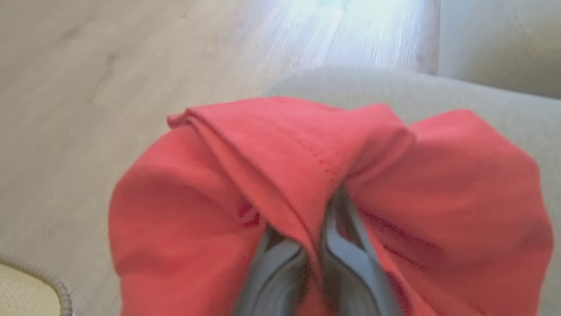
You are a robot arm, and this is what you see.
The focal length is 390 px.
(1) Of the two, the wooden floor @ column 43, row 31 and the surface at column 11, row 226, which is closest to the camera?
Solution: the surface at column 11, row 226
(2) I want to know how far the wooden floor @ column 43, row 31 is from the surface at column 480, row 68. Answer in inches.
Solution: 42.3 in
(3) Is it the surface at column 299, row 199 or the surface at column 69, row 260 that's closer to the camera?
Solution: the surface at column 299, row 199
